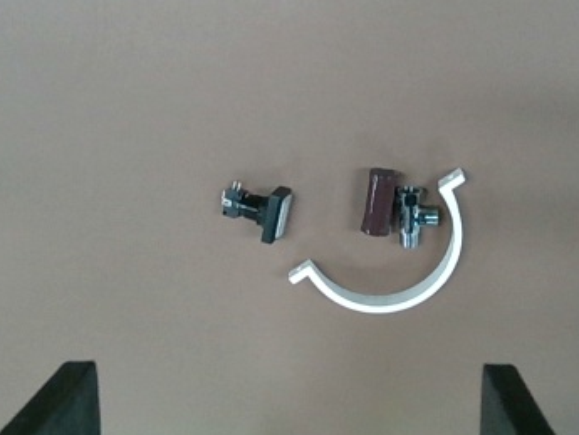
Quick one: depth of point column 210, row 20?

roughly 60 cm

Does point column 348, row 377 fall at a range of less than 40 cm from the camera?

nope

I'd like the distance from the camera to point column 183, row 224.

roughly 67 cm

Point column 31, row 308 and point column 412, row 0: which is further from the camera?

point column 31, row 308

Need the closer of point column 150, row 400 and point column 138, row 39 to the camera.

point column 138, row 39

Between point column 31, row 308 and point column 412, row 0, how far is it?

roughly 51 cm

